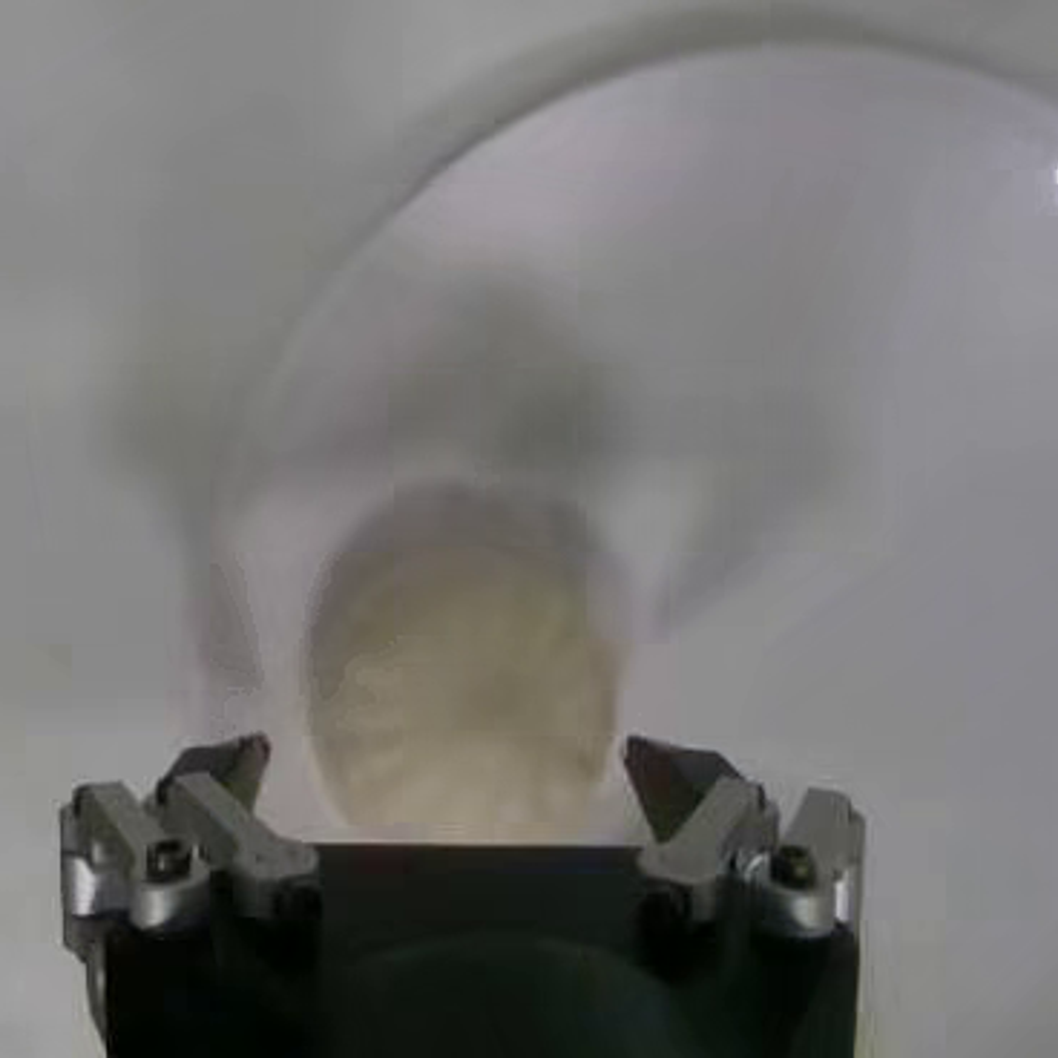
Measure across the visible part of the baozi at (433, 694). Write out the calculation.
Real span ~ 8.4 cm
Edge pixels: (311, 694), (613, 694)
Span in pixels = 613 - 311 = 302 px
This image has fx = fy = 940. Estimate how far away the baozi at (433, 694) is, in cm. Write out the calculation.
Depth = focal length * real span / span in pixels = 940 * 8.4 / 302 = 26.1 cm
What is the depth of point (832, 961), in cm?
14.2
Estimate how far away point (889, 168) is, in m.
0.249
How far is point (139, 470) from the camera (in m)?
0.260
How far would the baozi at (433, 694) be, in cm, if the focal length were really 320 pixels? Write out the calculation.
Depth = focal length * real span / span in pixels = 320 * 8.4 / 302 = 8.9 cm
